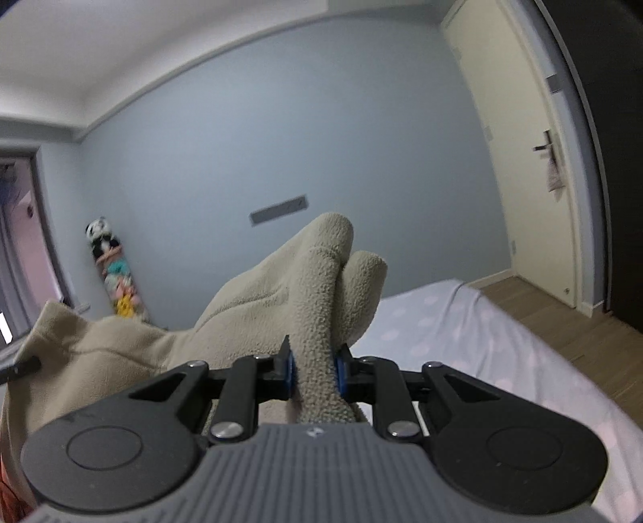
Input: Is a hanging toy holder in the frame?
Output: Yes.
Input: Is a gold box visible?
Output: No.
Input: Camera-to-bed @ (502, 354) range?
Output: Around 0.80m.
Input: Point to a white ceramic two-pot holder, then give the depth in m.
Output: I'd need a view that shows the white ceramic two-pot holder, and this one doesn't.
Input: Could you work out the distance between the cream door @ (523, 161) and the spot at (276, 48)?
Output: Around 2.03m.
